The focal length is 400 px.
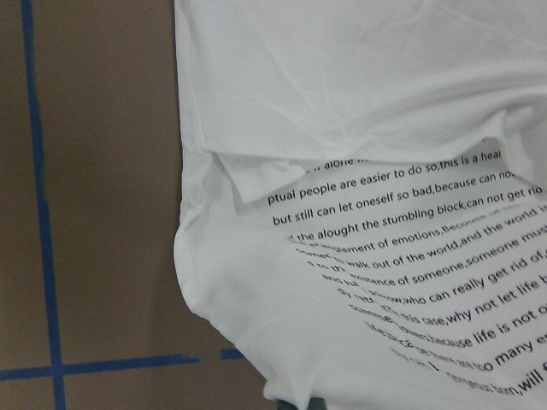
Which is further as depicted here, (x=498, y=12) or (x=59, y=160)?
(x=498, y=12)

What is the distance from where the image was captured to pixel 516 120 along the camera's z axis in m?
0.413

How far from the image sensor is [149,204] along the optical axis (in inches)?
15.09

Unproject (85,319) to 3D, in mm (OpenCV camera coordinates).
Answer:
(-182, 108, 382)

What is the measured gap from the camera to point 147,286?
15.27 inches

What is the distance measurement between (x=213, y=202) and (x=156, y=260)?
0.079m

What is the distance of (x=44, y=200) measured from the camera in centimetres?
37.3

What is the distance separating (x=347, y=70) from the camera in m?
0.393

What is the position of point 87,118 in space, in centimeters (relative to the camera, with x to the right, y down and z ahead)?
(-17.7, -8.5, 37.7)

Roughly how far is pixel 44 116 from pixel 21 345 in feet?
0.713

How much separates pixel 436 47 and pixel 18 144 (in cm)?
41.7

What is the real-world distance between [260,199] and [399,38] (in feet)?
0.701

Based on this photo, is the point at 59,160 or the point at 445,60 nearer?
the point at 59,160

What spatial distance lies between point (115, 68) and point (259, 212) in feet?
0.635

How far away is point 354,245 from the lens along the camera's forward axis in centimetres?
38.2

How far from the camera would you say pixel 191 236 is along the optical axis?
37.9cm

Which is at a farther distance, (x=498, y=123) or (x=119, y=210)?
(x=498, y=123)

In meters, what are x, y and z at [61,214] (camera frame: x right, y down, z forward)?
(-0.200, 0.007, 0.375)

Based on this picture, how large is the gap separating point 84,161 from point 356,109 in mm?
267

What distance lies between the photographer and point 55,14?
37.0cm

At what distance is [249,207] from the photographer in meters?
0.383
